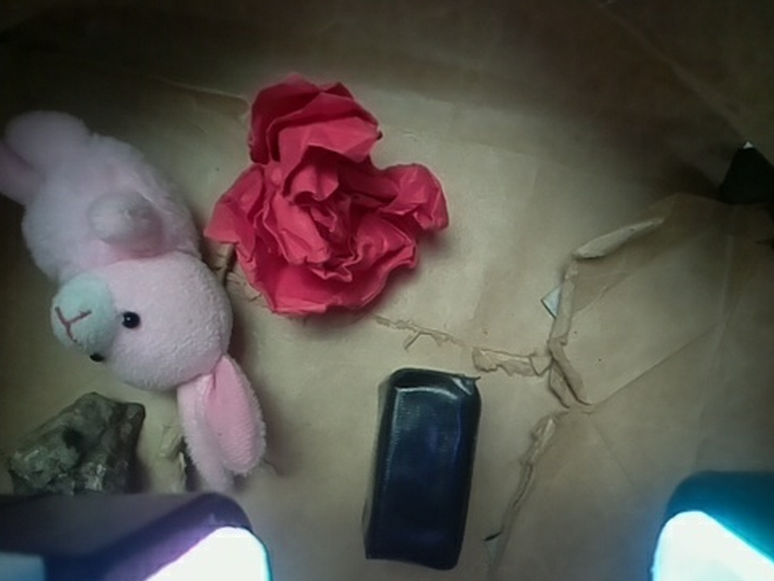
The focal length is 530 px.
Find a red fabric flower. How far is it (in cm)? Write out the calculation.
Position in the image: (317, 222)
Edge pixels: (249, 138), (387, 276)
Apparent span = sqrt((387 - 249)^2 + (276 - 138)^2) = 195 px
Real span ≈ 5.0 cm
Distance from the camera = focal length * real span / apparent span = 530 * 5.0 / 195 = 13.6 cm
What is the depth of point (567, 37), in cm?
15.1
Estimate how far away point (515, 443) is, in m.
0.170
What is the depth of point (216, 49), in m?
0.160
